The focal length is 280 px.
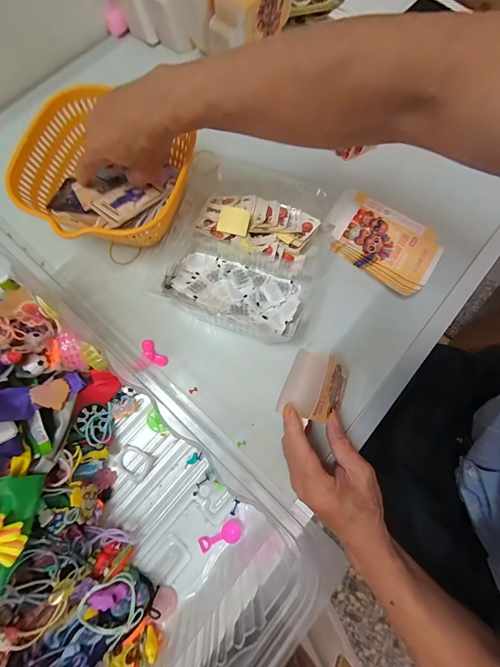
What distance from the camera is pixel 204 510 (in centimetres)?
32.1

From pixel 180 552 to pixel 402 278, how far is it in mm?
414

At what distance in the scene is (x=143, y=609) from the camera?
284mm

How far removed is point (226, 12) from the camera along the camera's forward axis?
41.3cm

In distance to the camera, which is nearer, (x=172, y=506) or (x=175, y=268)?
(x=172, y=506)

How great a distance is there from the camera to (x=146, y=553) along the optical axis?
12.17 inches

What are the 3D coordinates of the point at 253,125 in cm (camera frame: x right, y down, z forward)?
(0.3, -19.4, 26.1)

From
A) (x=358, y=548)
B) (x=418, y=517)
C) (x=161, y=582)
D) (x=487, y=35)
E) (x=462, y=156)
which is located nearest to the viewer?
(x=487, y=35)

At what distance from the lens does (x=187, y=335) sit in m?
0.375

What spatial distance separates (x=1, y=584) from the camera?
244mm

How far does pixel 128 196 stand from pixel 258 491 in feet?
1.216

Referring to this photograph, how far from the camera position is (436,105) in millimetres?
199

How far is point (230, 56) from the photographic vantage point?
0.226 meters

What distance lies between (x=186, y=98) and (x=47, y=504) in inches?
16.02

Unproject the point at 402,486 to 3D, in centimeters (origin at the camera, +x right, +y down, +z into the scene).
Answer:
(20.8, 20.9, 38.4)

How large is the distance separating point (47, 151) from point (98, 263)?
147 millimetres

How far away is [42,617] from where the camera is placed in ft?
0.864

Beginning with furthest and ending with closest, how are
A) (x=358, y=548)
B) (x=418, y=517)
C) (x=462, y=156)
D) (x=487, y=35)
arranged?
(x=418, y=517) > (x=358, y=548) > (x=462, y=156) > (x=487, y=35)

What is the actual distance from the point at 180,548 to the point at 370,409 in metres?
0.284

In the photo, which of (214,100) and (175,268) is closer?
(214,100)

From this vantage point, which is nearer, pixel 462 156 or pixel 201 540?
pixel 462 156

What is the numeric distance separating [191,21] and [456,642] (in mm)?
824

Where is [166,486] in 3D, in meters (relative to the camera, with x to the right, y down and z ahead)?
(-0.097, 0.178, 0.327)
